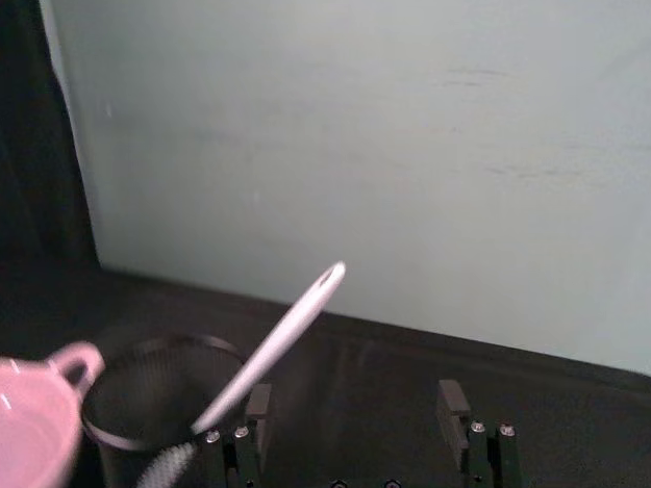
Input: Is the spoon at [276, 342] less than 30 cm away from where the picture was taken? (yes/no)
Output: Yes.
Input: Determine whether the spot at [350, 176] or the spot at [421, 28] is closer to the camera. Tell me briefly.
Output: The spot at [421, 28].
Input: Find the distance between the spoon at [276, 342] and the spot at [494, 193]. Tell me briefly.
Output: Roughly 58.6 cm.
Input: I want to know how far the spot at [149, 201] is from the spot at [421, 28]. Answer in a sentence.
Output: My estimate is 62.9 cm.
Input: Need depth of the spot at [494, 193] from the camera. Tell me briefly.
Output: About 68.6 cm from the camera.
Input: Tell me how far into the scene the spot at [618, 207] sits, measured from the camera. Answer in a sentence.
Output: It's about 64.5 cm away.
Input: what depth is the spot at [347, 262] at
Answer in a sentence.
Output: I'd say 80.4 cm.
